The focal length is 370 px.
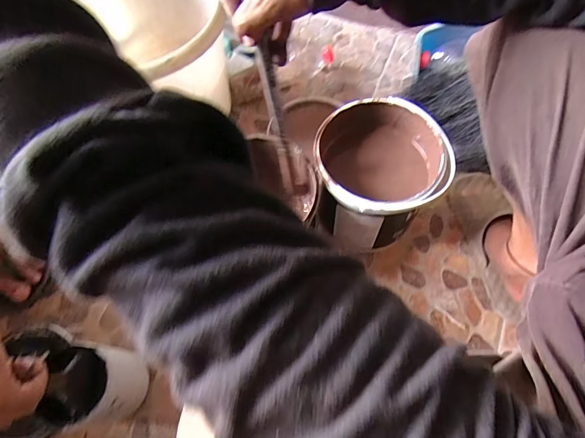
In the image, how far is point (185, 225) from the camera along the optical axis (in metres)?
0.11

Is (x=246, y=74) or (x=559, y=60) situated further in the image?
(x=246, y=74)

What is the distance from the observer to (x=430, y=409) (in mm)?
103

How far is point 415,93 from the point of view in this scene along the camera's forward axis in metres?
0.74

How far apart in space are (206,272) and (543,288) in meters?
0.30

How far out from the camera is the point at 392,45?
2.932ft

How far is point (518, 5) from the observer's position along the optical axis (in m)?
0.29

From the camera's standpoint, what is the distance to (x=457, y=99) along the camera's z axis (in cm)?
72.0

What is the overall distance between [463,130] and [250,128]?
433 millimetres

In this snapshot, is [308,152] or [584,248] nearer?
[584,248]

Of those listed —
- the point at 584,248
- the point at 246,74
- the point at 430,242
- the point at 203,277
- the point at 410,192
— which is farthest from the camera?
the point at 246,74

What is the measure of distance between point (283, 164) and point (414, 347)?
43.7 cm

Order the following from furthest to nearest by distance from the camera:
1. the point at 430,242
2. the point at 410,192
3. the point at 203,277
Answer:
the point at 430,242, the point at 410,192, the point at 203,277

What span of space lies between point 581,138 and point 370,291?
0.959ft

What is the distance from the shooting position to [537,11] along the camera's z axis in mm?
292

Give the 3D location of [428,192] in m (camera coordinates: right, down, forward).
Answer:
(0.178, -0.035, 0.492)

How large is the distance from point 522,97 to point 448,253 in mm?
372

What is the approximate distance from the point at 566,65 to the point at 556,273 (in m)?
0.17

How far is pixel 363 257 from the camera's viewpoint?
2.154 feet

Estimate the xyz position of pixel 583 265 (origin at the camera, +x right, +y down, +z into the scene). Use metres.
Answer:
(0.224, 0.036, 0.288)

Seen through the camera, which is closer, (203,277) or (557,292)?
(203,277)

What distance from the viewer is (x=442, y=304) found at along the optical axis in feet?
2.02

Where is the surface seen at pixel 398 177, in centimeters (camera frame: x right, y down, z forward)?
(16.6, -6.6, 58.7)
